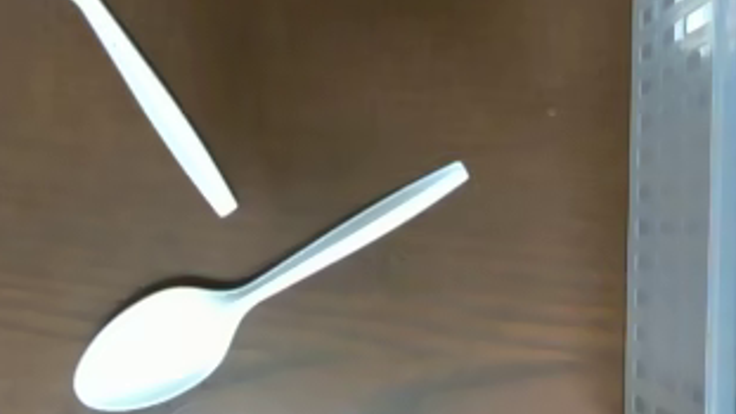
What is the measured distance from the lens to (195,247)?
0.295 m

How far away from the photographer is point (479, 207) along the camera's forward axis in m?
0.306

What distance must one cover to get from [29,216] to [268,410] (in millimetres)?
118

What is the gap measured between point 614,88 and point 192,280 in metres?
0.184

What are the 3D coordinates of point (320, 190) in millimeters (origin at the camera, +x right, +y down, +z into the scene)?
(-19, -6, 300)

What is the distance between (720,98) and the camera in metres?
0.230

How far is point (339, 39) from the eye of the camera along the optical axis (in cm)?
30.4

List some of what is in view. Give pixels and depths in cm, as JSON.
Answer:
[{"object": "white spoons", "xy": [145, 353], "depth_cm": 28.9}]

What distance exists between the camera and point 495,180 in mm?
307

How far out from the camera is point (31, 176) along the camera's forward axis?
11.41 inches

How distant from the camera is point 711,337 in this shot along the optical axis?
0.736 ft

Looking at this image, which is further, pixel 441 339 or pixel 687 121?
pixel 441 339

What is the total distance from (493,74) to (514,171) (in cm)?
3.9

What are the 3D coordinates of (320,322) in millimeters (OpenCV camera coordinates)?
(-19, 45, 298)

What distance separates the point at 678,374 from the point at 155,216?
7.75 inches

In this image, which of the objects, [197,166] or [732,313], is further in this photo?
[197,166]

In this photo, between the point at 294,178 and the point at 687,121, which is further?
the point at 294,178

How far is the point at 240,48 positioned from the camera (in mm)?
300
